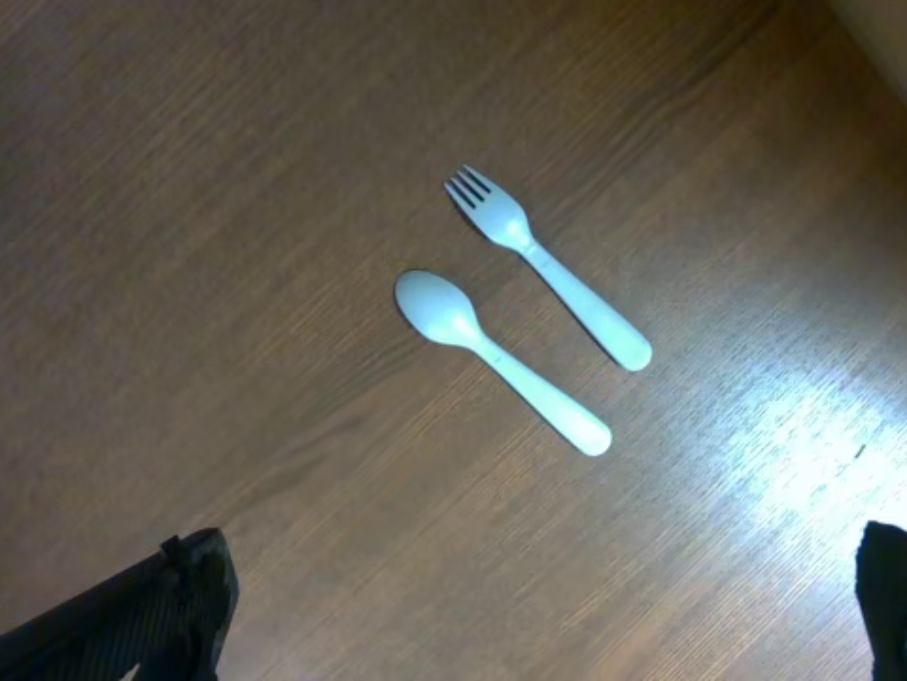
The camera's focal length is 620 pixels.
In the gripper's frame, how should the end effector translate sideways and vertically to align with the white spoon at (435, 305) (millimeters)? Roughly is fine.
56 left, 58 down
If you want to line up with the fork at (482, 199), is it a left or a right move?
left
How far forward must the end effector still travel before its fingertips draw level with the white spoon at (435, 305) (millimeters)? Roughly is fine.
256
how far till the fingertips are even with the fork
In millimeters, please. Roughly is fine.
281
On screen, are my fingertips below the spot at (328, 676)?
no
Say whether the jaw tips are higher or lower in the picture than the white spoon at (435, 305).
lower
